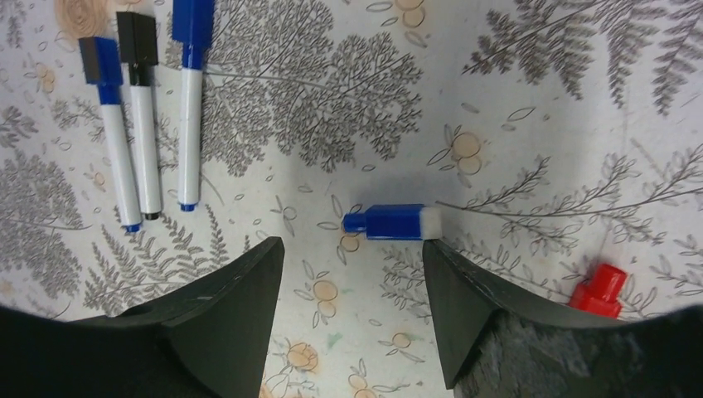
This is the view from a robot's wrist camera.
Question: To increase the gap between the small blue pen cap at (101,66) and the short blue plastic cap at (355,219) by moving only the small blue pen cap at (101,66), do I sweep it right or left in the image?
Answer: Left

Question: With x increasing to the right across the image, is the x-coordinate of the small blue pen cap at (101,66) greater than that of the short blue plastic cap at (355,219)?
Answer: No

